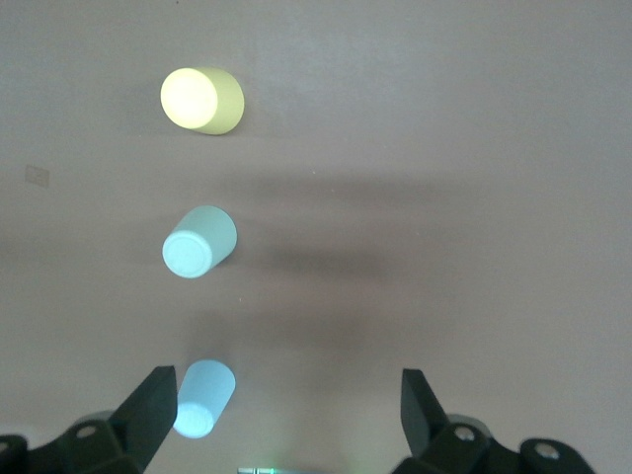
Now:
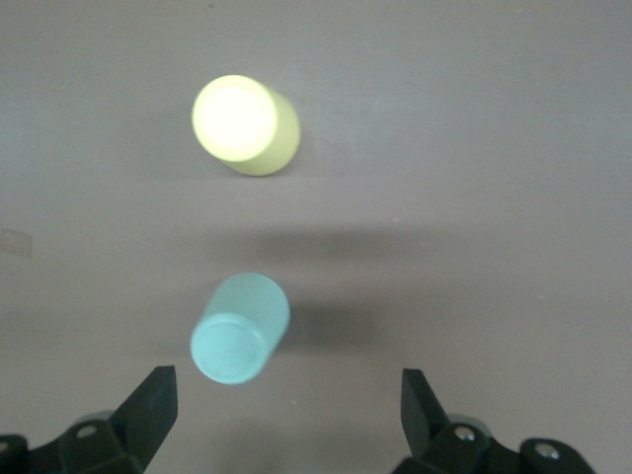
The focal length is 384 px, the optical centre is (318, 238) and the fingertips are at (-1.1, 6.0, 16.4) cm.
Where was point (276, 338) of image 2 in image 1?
[224, 251]
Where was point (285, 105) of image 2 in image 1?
[230, 85]
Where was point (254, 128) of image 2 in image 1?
[202, 106]
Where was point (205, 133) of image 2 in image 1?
[168, 108]
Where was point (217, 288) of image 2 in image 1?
[185, 215]
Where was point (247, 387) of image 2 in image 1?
[200, 282]
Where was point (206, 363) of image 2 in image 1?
[171, 262]
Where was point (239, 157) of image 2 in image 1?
[193, 125]
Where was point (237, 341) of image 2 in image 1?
[192, 249]
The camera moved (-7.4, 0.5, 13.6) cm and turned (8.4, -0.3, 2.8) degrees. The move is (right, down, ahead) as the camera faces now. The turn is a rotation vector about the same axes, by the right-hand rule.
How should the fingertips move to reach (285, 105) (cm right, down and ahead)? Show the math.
Match in image 1: (230, 85)
Lens distortion: small
Without the rotation = (230, 85) rotated by (-8.4, 0.3, -2.8) degrees = (230, 151)
Shift in x = 230 − 285 = -55 px
Pixels from centre = 230 − 318 = -88 px
Depth = (focal length × move right − pixels from centre × move ahead) ÷ shift = (384 × (-7.4) − (-88) × 13.6) ÷ (-55) = (-2841.6 − (-1196.8)) ÷ (-55) = -1644.8 ÷ (-55) = 29.9 cm
Right of the camera = (x − centre x) × depth ÷ focal length = (285 − 318) × 29.9 ÷ 384 = -2.6 cm
Down from the camera = (y − centre y) × depth ÷ focal length = (105 − 238) × 29.9 ÷ 384 = -10.4 cm
From the fingertips = (right, down, depth) − fingertips = (-2.6, -10.4, 29.9) − (-1.1, 6.0, 16.4) = (-1.5, -16.4, 13.5) cm
Between the fingers? no
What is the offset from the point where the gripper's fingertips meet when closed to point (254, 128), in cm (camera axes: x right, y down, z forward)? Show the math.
Match in image 1: (202, 106)
Lens distortion: small
Without the rotation = (202, 106) rotated by (-8.4, 0.3, -2.8) degrees = (204, 172)
Shift in x = 204 − 254 = -50 px
Pixels from centre = 204 − 318 = -114 px
Depth = (focal length × move right − pixels from centre × move ahead) ÷ shift = (384 × (-7.4) − (-114) × 13.6) ÷ (-50) = (-2841.6 − (-1550.4)) ÷ (-50) = -1291.2 ÷ (-50) = 25.8 cm
Right of the camera = (x − centre x) × depth ÷ focal length = (254 − 318) × 25.8 ÷ 384 = -4.3 cm
Down from the camera = (y − centre y) × depth ÷ focal length = (128 − 238) × 25.8 ÷ 384 = -7.4 cm
From the fingertips = (right, down, depth) − fingertips = (-4.3, -7.4, 25.8) − (-1.1, 6.0, 16.4) = (-3.2, -13.4, 9.4) cm
Between the fingers? no
